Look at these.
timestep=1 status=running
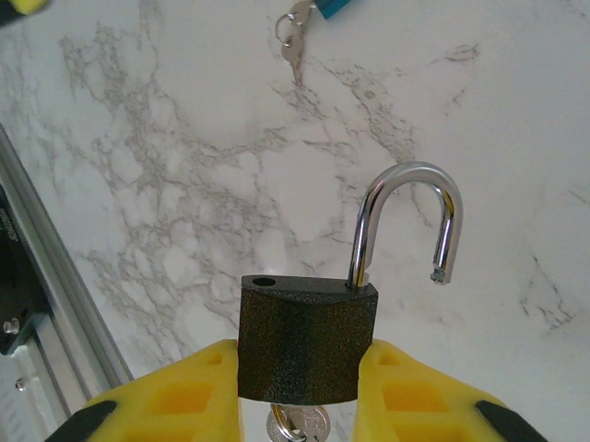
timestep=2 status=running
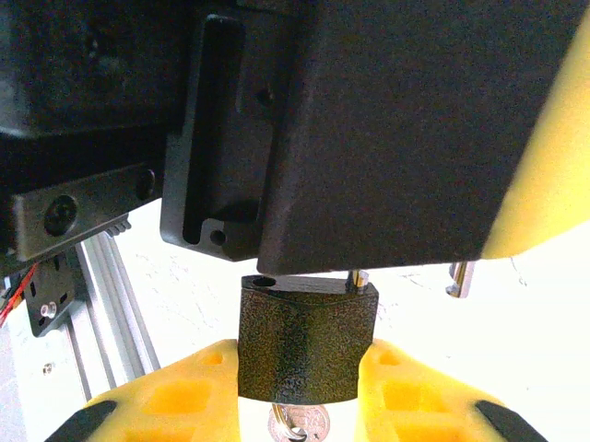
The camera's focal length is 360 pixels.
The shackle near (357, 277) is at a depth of 0.09 m.
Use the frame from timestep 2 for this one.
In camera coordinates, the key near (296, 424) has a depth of 0.10 m.
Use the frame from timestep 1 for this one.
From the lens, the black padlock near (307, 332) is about 0.08 m away.
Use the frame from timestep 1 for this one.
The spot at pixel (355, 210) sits 0.18 m from the camera.
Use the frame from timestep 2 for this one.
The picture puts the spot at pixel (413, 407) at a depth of 0.07 m.
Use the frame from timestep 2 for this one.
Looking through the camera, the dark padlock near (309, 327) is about 0.08 m away.
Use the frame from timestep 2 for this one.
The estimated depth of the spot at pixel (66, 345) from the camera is 0.30 m.
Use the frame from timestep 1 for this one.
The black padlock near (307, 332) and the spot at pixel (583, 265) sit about 0.12 m from each other.
